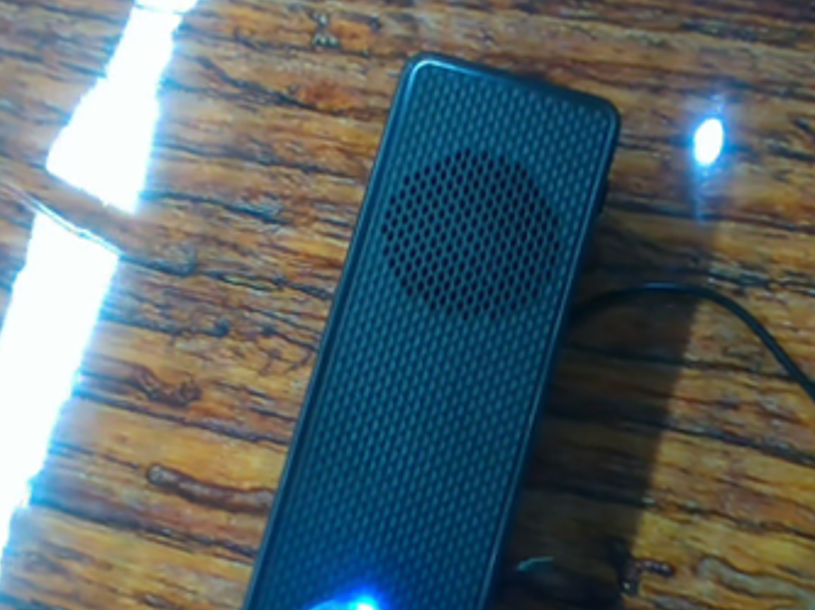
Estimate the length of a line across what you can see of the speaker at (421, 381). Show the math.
Real span ≈ 5.6 cm
Edges: (321, 352), (539, 416)
Span in the image = √((539 − 321)² + (416 − 352)²) = 227 px
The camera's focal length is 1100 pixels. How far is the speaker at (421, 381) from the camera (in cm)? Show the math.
Distance from the camera = focal length × real span ÷ span in the image = 1100 × 5.6 ÷ 227 = 27.1 cm
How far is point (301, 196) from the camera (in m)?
0.350
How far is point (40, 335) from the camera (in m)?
0.356
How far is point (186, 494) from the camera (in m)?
0.342
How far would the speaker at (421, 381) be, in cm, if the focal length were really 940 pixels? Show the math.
Distance from the camera = focal length × real span ÷ span in the image = 940 × 5.6 ÷ 227 = 23.2 cm
